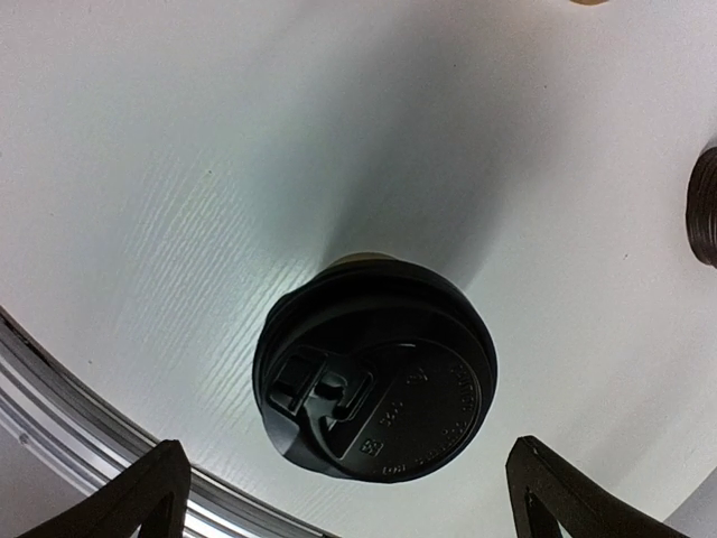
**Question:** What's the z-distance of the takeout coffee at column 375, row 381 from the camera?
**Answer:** 4.6 in

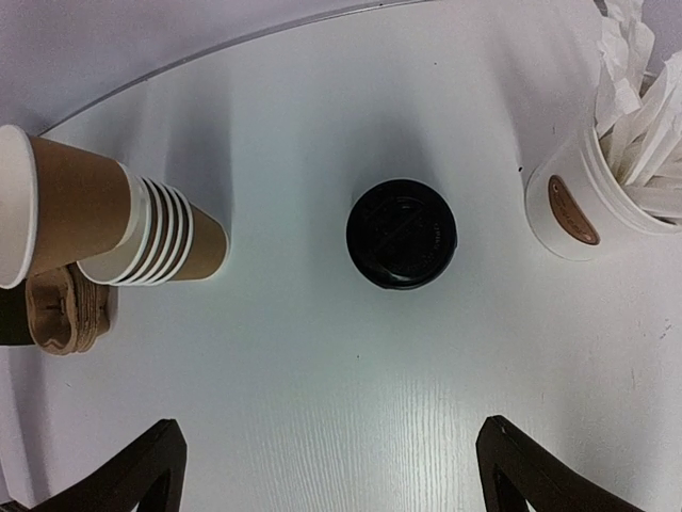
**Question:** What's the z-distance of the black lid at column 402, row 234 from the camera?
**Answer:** 11.1 in

